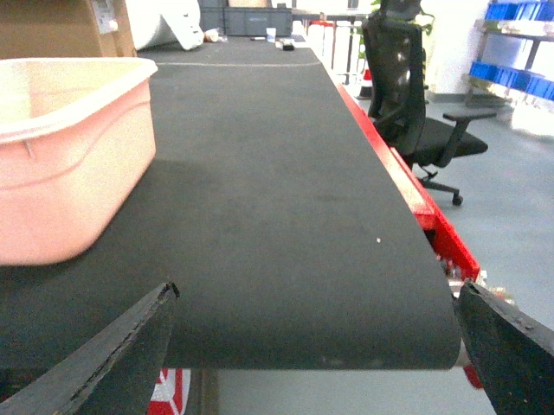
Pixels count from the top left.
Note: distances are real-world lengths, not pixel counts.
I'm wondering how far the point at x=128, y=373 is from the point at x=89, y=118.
30.1 centimetres
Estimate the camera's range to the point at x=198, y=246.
37.0 centimetres
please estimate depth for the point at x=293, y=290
32.4 centimetres
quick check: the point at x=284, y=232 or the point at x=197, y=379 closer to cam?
The point at x=284, y=232
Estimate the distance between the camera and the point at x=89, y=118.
31.5 centimetres
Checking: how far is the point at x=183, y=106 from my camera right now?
87.6 centimetres
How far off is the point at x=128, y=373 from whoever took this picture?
7.9 centimetres
